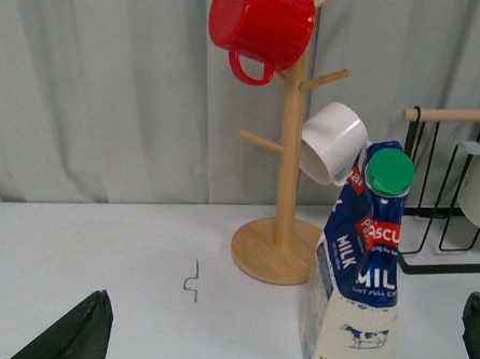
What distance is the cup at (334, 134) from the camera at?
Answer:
46.0 centimeters
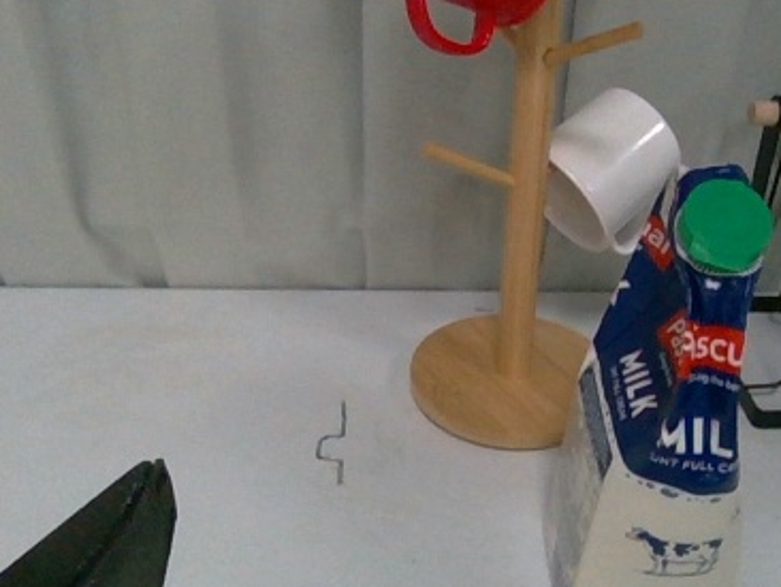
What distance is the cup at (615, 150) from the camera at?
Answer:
45.9 centimeters
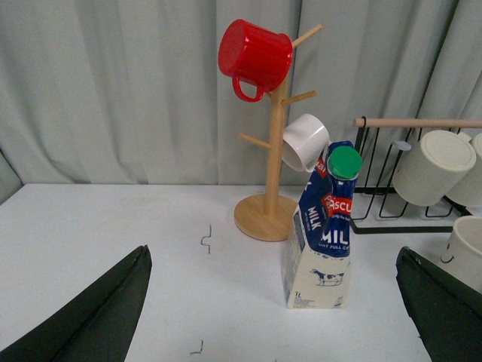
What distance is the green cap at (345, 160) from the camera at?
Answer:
28.3 centimeters
